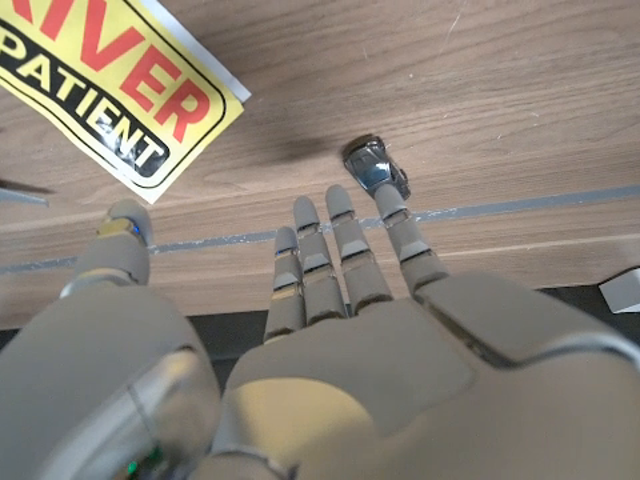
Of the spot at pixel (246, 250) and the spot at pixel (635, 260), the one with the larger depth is the spot at pixel (635, 260).
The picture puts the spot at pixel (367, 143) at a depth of 22 centimeters.
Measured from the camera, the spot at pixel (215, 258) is 36 centimeters away.
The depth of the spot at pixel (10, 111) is 17 centimeters.
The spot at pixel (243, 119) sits 20 centimeters from the camera.
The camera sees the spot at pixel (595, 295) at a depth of 54 centimeters.
